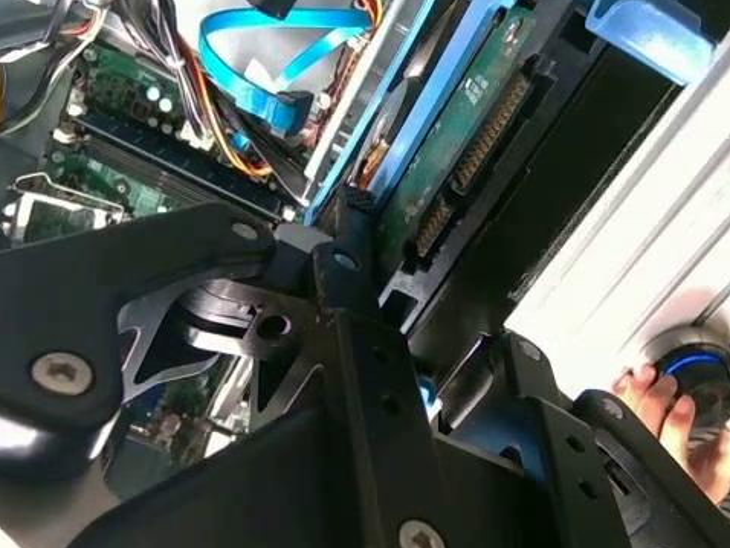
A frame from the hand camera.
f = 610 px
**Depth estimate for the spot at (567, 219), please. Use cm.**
11.9

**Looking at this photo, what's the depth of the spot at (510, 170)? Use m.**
0.115

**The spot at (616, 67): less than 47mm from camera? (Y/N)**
N

